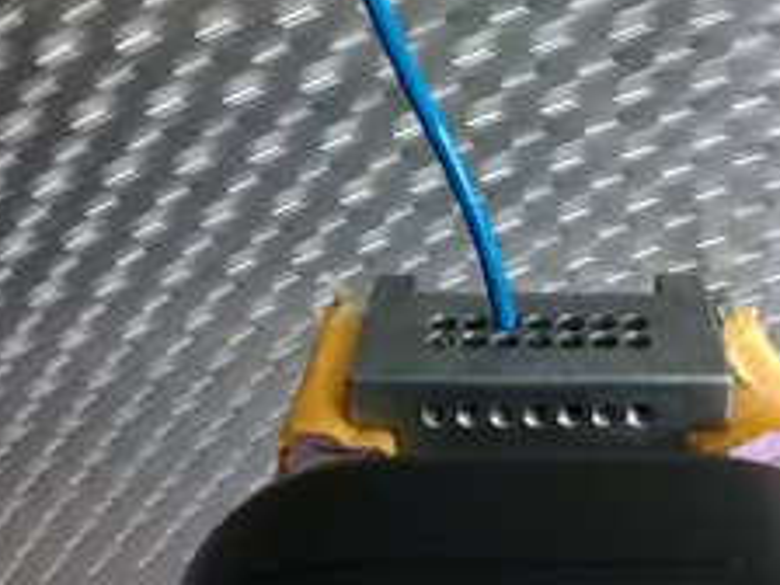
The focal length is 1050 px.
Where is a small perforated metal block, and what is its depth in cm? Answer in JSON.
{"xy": [604, 377], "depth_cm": 11.2}
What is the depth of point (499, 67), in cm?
27.1
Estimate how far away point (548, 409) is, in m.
0.113
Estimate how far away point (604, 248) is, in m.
0.317
